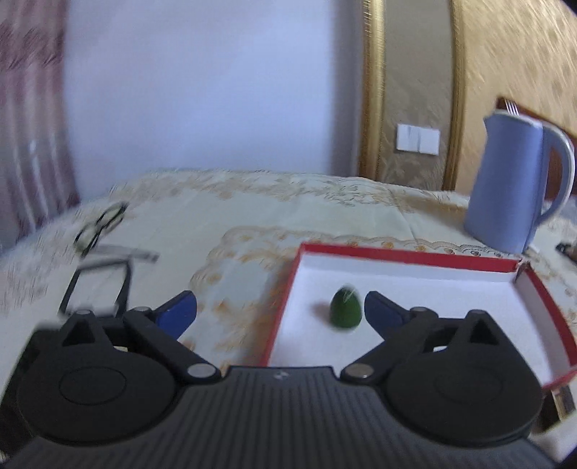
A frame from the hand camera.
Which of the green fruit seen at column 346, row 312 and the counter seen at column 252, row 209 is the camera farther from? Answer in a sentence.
From the camera's viewpoint, the farther of the green fruit seen at column 346, row 312 and the counter seen at column 252, row 209 is the counter.
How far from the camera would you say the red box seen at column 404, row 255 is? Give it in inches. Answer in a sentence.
The camera sees the red box seen at column 404, row 255 at a depth of 11 inches.
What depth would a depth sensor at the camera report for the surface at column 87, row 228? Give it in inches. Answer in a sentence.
The distance between the camera and the surface at column 87, row 228 comes out to 15 inches.
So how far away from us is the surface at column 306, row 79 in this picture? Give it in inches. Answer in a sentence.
From the viewpoint of this photo, the surface at column 306, row 79 is 32 inches away.
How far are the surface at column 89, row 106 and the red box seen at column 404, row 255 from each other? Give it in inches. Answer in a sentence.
The distance of the surface at column 89, row 106 from the red box seen at column 404, row 255 is about 48 inches.
